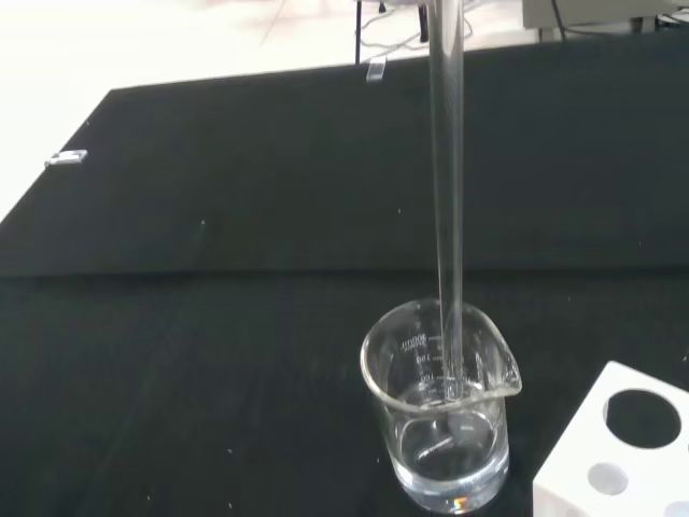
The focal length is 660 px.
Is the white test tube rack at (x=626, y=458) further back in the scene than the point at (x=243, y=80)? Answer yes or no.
no
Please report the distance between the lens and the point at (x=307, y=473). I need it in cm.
It's roughly 38.9 cm from the lens.
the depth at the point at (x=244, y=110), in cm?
That's 73.1 cm.
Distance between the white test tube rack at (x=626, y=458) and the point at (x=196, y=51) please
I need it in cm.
276.7 cm or so.
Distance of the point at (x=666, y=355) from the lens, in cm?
It's 40.1 cm away.
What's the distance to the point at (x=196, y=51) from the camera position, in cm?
Somewhere near 275.7 cm.
